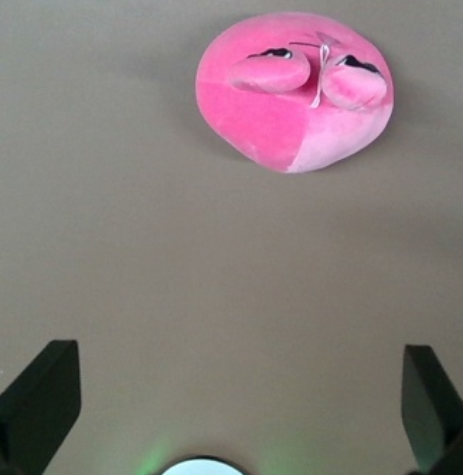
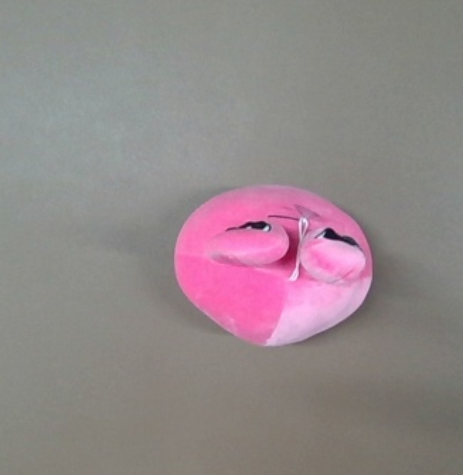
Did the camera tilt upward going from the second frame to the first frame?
no
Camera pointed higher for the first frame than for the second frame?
no
